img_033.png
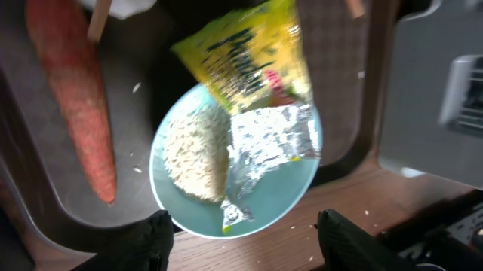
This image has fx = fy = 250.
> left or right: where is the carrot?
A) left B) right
A)
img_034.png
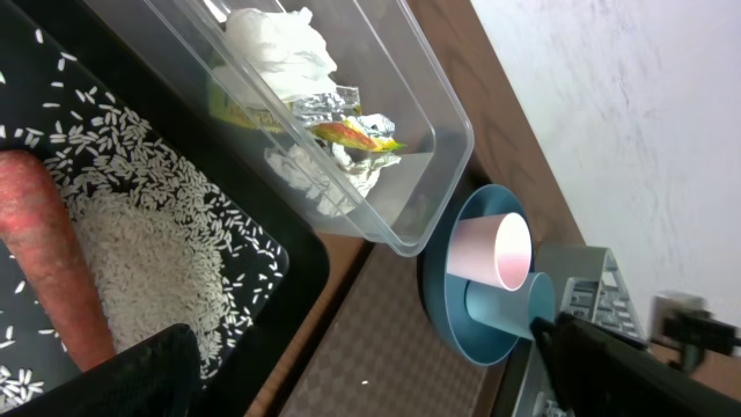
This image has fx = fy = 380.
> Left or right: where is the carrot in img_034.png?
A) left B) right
A)
